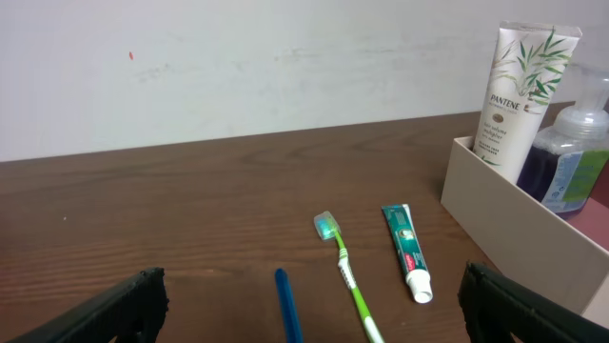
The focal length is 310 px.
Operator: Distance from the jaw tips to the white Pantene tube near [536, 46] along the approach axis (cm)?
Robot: About 20.9 centimeters along the axis.
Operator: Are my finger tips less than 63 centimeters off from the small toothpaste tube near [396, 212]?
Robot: Yes
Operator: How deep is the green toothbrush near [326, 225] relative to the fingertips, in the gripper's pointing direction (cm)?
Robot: Around 22.8 centimeters forward.
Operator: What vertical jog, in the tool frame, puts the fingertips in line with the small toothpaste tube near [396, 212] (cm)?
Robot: It's 13.3 centimeters down in the gripper's frame.
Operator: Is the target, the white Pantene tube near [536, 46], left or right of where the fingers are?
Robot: Right, as far as I can tell.
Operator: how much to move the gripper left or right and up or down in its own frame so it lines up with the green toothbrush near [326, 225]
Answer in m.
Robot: Move 0.023 meters right and 0.143 meters down.
